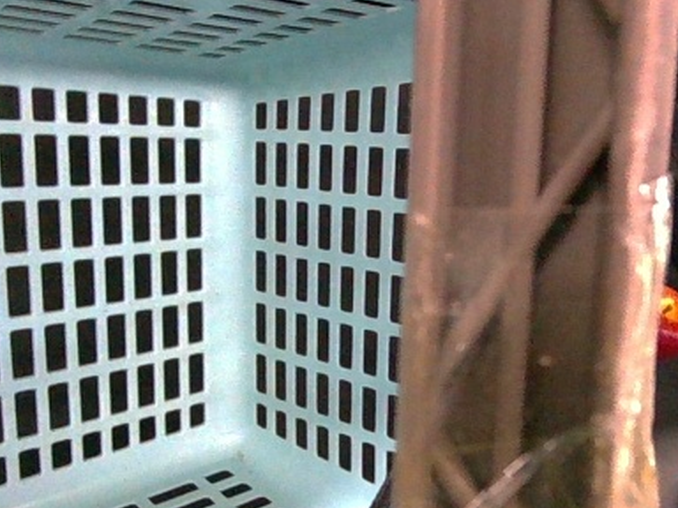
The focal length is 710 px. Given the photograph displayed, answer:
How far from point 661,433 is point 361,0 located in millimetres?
592

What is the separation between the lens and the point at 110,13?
0.250m

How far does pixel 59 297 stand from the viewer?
32.4 cm

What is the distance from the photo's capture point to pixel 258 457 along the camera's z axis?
1.203ft

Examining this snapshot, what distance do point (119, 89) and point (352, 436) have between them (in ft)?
0.611

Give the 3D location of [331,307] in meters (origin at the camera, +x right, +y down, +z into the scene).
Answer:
(-0.003, 0.025, 0.327)

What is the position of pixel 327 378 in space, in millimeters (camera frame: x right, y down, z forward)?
(-5, 58, 333)

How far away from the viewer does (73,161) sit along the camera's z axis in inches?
12.52

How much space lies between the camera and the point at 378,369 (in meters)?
0.306

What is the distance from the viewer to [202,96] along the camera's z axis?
0.345 m

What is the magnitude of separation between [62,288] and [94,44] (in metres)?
0.106

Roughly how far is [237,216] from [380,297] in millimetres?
101

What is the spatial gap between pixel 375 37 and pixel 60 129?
0.140 m

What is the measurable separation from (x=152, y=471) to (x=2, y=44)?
20.3 cm

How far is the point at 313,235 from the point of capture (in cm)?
32.9

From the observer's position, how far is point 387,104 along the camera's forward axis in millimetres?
277

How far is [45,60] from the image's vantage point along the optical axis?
300mm

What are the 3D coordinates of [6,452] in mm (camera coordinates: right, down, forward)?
(-141, 85, 317)
